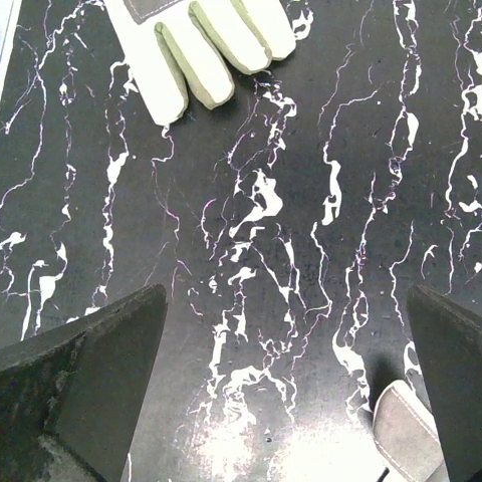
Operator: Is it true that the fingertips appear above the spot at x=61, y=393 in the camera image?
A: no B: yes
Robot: B
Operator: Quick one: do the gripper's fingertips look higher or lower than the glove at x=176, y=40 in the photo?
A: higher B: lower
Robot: B
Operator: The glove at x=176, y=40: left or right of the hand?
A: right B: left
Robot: B
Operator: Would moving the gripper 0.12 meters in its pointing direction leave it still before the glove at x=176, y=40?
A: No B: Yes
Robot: B
